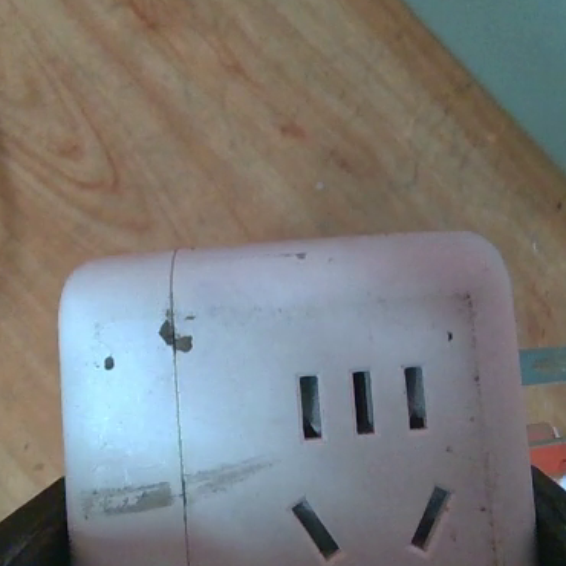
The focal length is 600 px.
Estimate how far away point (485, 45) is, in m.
0.22
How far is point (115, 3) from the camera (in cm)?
21.9
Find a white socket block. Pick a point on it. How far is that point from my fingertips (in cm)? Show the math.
Where the fingertips would meet: at (308, 497), depth ≈ 9.5 cm
White socket block: at (294, 433), depth ≈ 7.4 cm
Ahead = object depth - fingertip depth = 7.4 - 9.5 = -2.1 cm
Right of the fingertips ≈ -0.2 cm
Down from the fingertips ≈ -1.5 cm
Straight-line distance = √(ahead² + right² + down²) = √((-2.1)² + (-0.2)² + (-1.5)²) = 2.6 cm
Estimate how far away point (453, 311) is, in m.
0.08
